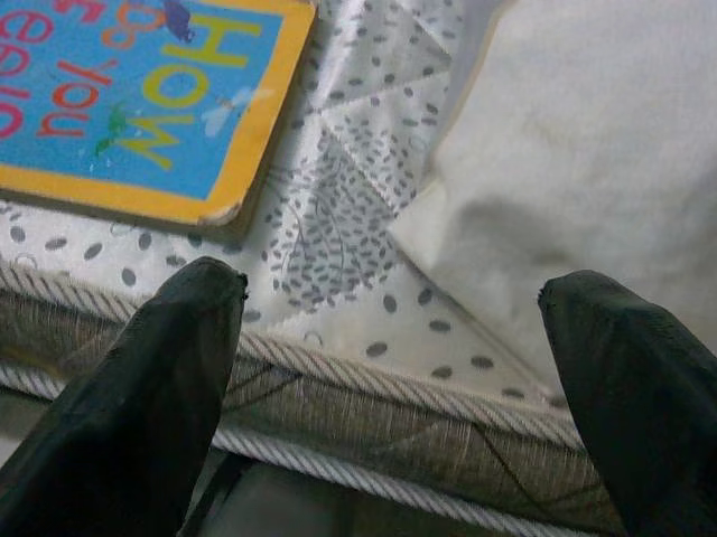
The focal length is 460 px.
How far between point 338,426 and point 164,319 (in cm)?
13.8

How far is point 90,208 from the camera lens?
20.2cm

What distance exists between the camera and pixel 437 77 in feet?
0.89

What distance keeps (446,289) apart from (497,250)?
0.03m

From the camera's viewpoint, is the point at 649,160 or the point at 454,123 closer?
the point at 649,160

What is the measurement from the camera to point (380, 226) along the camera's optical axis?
21.7cm

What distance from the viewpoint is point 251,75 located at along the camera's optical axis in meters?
0.24

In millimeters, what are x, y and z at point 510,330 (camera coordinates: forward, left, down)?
(170, -56, 25)

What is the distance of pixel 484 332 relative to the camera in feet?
0.63

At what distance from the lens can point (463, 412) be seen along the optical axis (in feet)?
0.58

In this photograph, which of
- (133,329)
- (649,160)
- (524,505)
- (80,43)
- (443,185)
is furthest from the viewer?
(80,43)

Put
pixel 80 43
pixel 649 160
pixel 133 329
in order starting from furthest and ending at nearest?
pixel 80 43 → pixel 649 160 → pixel 133 329

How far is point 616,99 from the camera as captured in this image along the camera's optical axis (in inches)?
5.21

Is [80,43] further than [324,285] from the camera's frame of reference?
Yes

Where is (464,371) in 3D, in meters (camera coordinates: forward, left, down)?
(0.185, -0.042, 0.044)

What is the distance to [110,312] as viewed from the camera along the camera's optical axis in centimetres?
18.7

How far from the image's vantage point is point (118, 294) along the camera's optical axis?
190 mm

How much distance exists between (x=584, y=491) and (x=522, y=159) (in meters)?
0.14

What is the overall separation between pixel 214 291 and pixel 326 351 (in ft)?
0.36

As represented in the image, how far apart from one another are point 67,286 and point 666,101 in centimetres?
22.3

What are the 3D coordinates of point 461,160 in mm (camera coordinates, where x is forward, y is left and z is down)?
(167, -37, -38)

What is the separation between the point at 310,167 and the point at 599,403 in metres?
0.18

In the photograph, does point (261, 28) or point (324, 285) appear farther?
point (261, 28)
